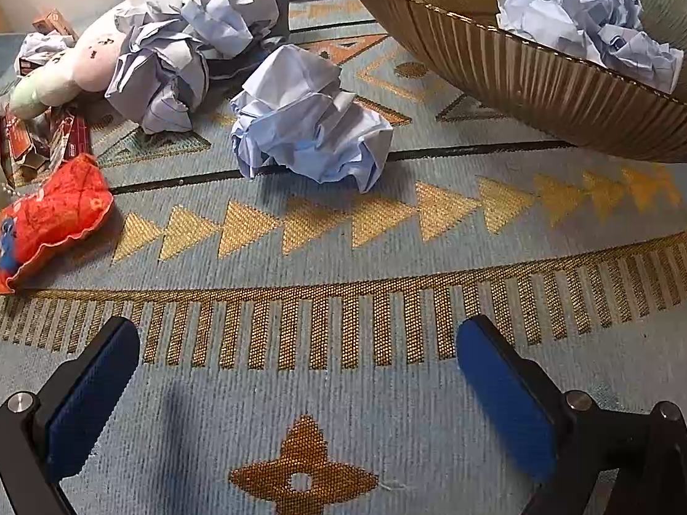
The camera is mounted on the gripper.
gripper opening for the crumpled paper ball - 2.5 inches.
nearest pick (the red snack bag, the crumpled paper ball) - The crumpled paper ball.
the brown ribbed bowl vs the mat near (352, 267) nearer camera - The brown ribbed bowl.
